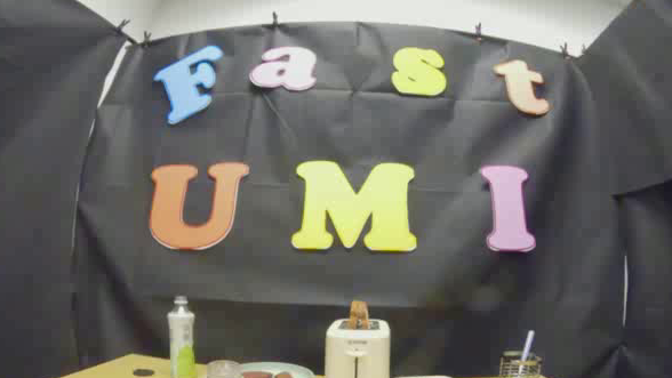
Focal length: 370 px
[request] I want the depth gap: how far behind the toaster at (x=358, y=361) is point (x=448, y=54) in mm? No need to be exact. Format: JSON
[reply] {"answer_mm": 652}
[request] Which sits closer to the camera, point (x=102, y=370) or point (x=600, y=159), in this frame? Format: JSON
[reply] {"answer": "point (x=102, y=370)"}
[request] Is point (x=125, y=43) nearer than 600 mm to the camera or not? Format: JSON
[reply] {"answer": false}
